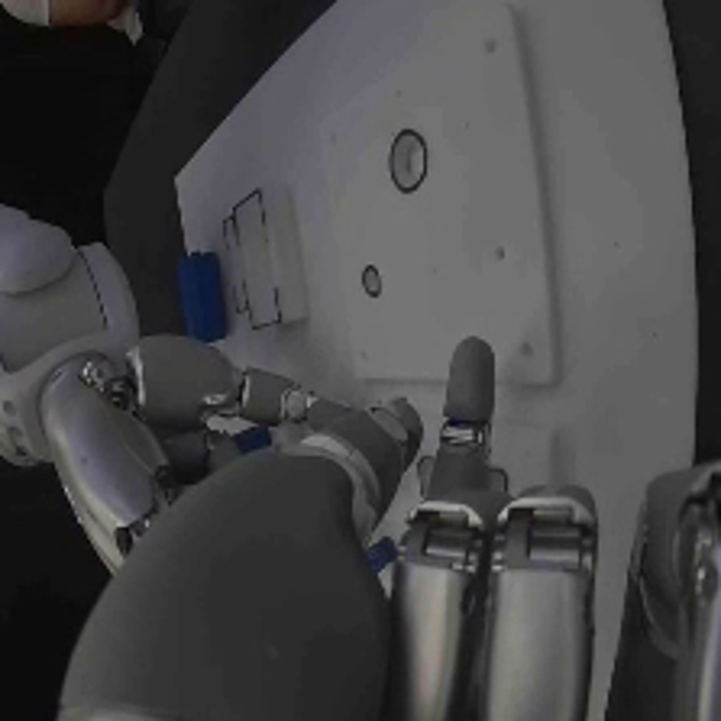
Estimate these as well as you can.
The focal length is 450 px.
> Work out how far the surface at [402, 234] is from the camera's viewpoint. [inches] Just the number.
7.7
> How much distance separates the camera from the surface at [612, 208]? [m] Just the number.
0.136
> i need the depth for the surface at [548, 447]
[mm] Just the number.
159
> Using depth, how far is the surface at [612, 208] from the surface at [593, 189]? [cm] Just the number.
0.9
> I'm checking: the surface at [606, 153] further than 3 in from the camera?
yes
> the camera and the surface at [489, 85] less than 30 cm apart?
yes
